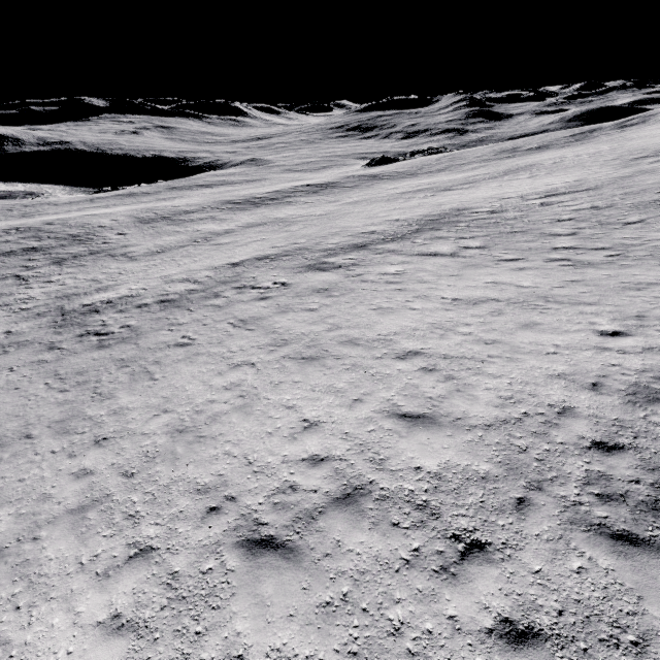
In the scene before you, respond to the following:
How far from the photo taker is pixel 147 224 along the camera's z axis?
130ft

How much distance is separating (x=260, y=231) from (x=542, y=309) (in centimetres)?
2587

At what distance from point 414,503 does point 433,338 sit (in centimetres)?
585

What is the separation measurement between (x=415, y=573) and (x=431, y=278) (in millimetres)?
12158

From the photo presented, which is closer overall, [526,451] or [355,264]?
[526,451]

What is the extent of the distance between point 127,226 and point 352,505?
144ft

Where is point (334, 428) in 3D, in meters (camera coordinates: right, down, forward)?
(0.11, 2.39, 8.02)

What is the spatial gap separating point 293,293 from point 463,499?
39.0 ft

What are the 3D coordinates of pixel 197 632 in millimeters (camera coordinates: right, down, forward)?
(-1956, 4468, 4871)

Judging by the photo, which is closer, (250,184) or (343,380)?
(343,380)

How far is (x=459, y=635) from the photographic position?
4.43m

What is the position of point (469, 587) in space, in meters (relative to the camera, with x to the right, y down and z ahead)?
(2.07, 3.80, 4.88)

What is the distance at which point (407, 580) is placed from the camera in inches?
199

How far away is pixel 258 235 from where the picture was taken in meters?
29.7

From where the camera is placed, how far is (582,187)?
24.4 m

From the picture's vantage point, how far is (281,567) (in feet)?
18.0

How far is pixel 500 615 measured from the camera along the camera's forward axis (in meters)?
4.55

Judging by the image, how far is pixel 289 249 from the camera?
23391 mm

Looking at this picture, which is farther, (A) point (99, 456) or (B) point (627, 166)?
(B) point (627, 166)

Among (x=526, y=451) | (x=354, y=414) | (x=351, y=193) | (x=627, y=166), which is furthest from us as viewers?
(x=351, y=193)

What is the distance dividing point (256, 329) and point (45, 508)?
26.0 feet

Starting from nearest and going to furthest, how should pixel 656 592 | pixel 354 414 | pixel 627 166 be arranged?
pixel 656 592 → pixel 354 414 → pixel 627 166

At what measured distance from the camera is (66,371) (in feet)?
42.3
